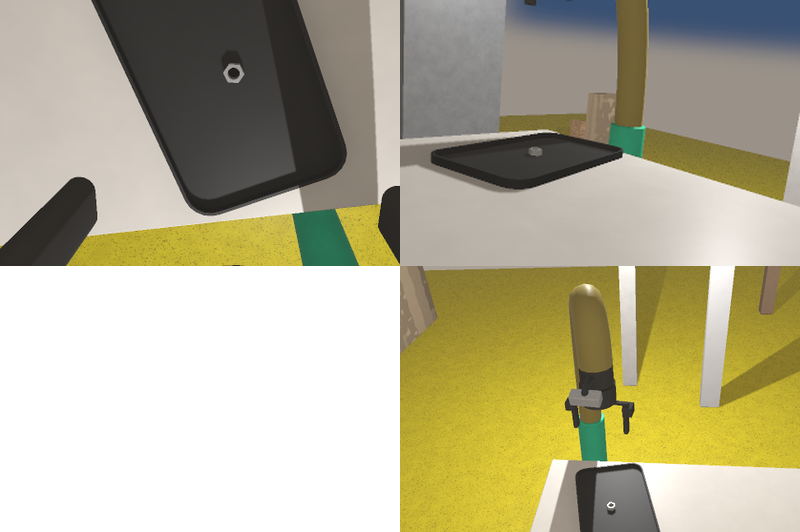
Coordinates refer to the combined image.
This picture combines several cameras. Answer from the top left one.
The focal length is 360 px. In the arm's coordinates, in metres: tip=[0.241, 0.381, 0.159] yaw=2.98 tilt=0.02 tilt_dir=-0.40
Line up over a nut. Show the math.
Nut: at (236, 78)
Where the gripper would land: (246, 79)
Error right in the image ≈ -0.010 m
Error up in the image ≈ 0.001 m
Image right, in the arm's axes = (cos(yaw), sin(yaw)) = (cos(2.98), sin(2.98)) = (-0.987, 0.161)
Image up, in the arm's axes = (-sin(yaw), cos(yaw)) = (-0.161, -0.987)
Move = error right · image right + error up · image up = -0.010 · (-0.987, 0.161) + 0.001 · (-0.161, -0.987) = (0.010, -0.003) m
Target = tip + move = (0.241, 0.381) + (0.010, -0.003) = (0.251, 0.378) m
Length of the move = √(0.010² + (-0.003)²) = 0.010 m
Already lined up (within 0.02 m)? 0.010 < 0.02, so yes
